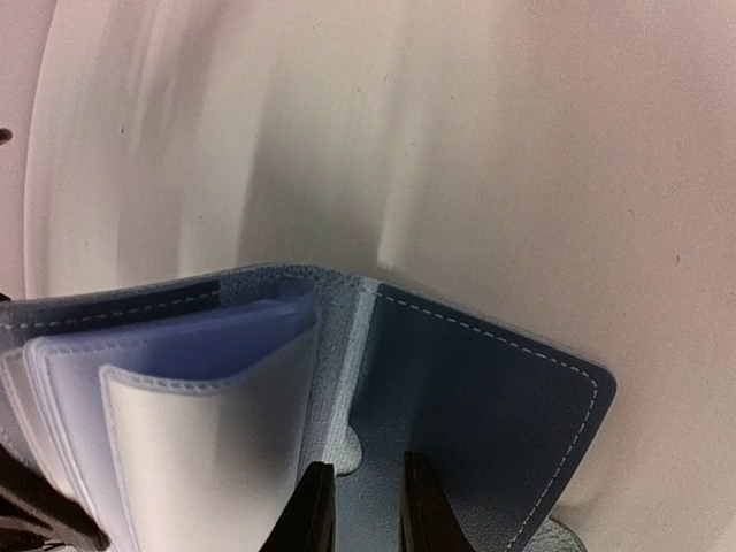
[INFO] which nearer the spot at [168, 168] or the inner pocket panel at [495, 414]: The inner pocket panel at [495, 414].
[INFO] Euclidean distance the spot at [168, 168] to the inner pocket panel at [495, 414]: 5.9 inches.
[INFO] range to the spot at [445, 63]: 3.2 inches.
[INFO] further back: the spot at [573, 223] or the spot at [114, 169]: The spot at [114, 169].
